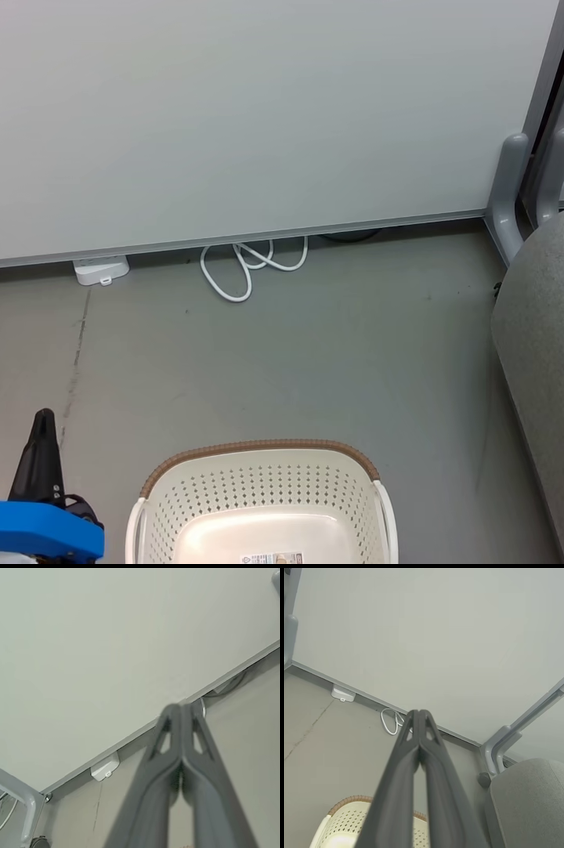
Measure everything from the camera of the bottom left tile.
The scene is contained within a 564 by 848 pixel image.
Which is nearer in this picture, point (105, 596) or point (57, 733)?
point (105, 596)

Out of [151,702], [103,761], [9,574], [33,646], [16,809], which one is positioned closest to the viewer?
[9,574]

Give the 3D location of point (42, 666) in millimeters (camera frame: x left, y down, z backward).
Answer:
(237, -102, -793)

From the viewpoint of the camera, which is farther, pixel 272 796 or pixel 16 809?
pixel 16 809

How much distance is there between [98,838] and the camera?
33.21 inches

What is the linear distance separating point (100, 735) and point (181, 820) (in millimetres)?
358

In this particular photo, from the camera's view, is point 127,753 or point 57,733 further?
point 127,753

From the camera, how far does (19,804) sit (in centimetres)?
130.7

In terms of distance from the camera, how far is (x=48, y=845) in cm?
96.9

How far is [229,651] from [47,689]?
477 mm

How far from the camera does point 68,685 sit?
82.4 centimetres

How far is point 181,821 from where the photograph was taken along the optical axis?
2.247 feet

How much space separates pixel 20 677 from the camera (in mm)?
810

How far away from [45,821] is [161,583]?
847mm

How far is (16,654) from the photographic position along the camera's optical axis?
0.772 metres

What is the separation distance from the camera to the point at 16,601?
27.53 inches

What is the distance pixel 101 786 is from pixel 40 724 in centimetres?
27.0

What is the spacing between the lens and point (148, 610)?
27.80 inches

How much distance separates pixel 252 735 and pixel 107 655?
402 millimetres

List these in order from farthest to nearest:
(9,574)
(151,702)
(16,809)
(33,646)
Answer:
(16,809) > (151,702) > (33,646) > (9,574)

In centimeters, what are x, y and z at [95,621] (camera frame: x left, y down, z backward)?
(10.0, -19.8, -72.4)

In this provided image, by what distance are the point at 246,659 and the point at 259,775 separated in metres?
0.311

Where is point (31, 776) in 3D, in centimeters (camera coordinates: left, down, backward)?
(33.3, 21.1, -102.1)
